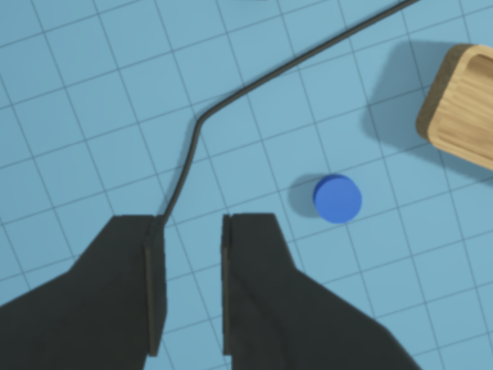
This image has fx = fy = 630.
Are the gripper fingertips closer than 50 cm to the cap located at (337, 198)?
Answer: yes
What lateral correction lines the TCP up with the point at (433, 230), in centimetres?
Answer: Around 12.9 cm to the right.
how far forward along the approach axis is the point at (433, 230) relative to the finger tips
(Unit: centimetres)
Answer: Roughly 23.9 cm.
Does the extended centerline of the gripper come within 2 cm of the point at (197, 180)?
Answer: no
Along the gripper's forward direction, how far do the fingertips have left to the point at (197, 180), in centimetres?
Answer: 23.6 cm or so.
